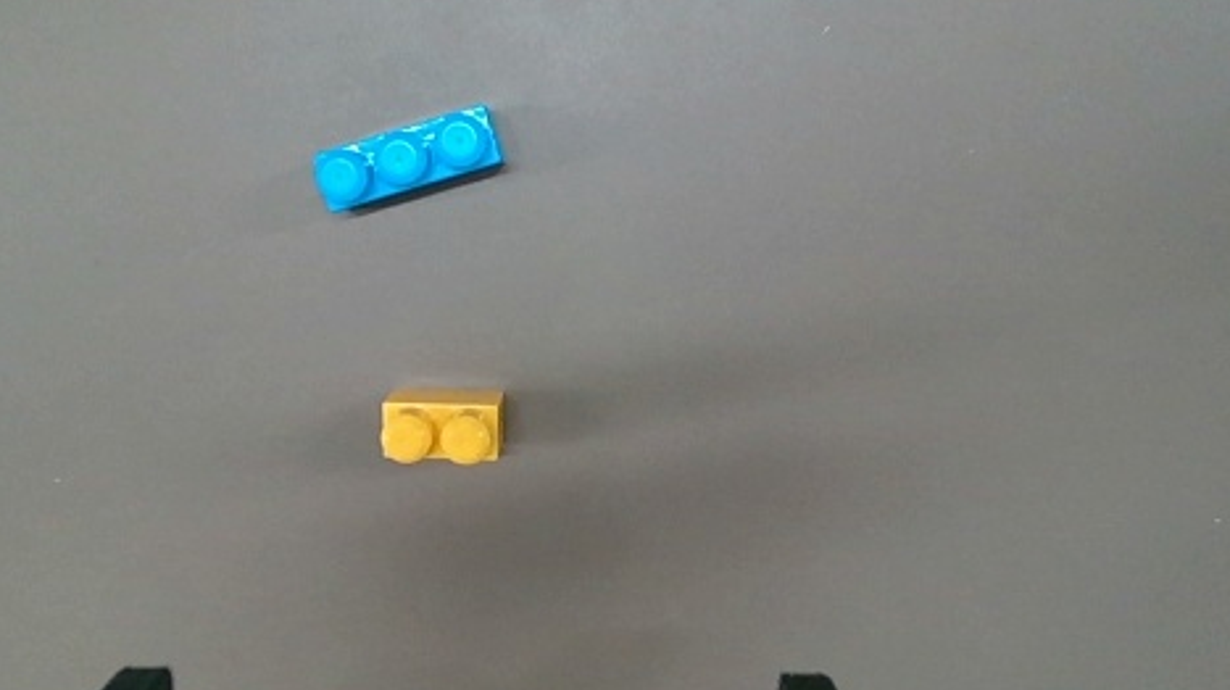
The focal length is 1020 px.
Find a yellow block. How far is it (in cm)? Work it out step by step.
Position in the image: (422, 422)
Opposite edges: (383, 427), (501, 427)
Size in the image = 501 - 383 = 118 px
Actual size ~ 6.3 cm
Distance from the camera = focal length * actual size / size in the image = 1020 * 6.3 / 118 = 54.5 cm
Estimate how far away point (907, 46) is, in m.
0.551
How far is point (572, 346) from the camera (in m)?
0.579
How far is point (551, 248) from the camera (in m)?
0.571
